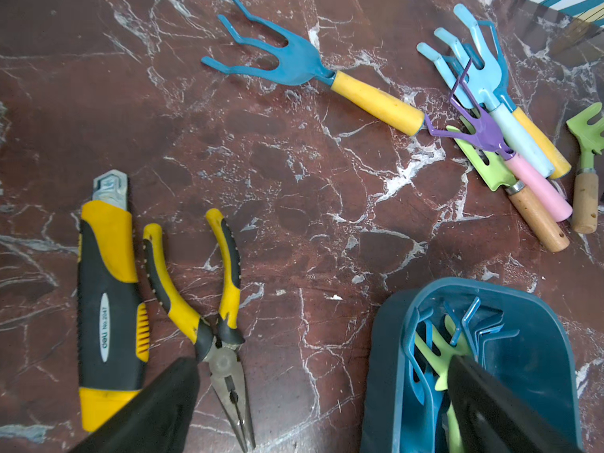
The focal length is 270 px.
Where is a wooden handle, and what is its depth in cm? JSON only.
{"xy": [587, 180], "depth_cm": 35.3}
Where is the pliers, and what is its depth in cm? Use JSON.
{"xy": [216, 345], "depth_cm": 18.8}
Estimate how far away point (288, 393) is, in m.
0.21
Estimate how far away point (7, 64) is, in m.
0.19
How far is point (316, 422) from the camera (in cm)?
20.9
